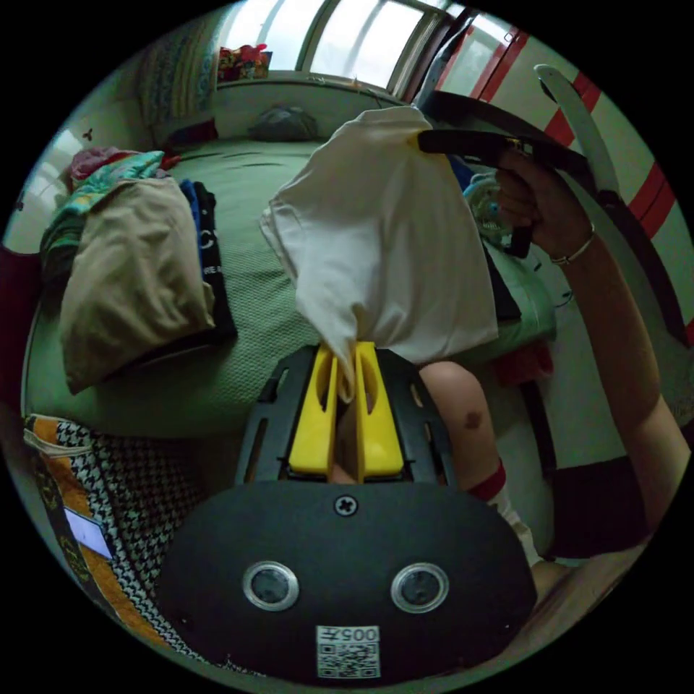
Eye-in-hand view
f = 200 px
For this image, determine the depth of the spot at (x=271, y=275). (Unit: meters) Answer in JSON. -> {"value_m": 0.447}
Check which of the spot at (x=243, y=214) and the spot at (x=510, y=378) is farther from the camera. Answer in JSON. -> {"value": "spot at (x=510, y=378)"}
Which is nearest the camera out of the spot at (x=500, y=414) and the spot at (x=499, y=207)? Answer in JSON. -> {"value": "spot at (x=499, y=207)"}
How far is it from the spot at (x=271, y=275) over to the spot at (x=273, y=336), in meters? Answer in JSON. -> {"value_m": 0.159}
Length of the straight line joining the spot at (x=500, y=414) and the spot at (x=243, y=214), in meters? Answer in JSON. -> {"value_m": 1.829}
